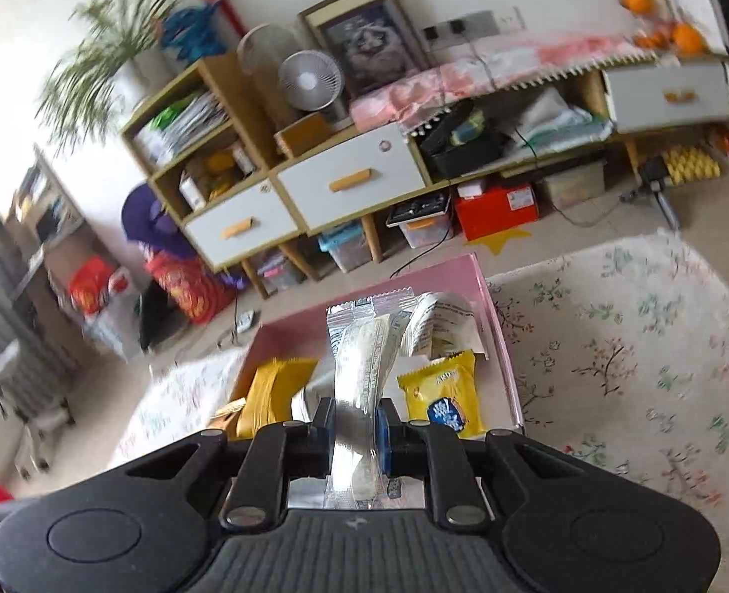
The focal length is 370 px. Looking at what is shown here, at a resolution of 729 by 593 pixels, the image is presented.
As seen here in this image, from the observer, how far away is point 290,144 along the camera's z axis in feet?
3.067

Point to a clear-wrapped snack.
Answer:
[361, 375]

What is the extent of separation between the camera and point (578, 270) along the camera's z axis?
32.4cm

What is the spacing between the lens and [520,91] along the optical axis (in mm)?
838

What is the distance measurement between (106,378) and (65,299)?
1.569 feet

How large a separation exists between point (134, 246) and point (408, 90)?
4.711 ft

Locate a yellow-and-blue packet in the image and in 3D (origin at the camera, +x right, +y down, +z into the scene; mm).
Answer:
(440, 393), at (56, 69, 259)

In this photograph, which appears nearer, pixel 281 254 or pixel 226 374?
pixel 226 374

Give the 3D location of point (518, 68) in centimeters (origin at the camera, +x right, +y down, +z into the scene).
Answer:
(38.5, -57.6, 74.5)

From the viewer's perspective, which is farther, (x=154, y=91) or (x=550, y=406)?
(x=154, y=91)

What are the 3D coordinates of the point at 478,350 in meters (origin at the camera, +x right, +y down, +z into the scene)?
(0.089, 0.041, 0.278)

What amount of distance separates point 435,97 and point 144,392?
1.455 metres

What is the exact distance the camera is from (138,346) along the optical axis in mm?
1550

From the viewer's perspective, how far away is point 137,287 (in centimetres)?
159.3

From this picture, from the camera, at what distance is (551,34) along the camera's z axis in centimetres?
84.3

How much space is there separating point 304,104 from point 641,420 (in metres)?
1.078

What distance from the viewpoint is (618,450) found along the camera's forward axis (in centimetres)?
18.5

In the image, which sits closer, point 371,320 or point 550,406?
point 371,320

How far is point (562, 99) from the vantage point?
0.801 metres
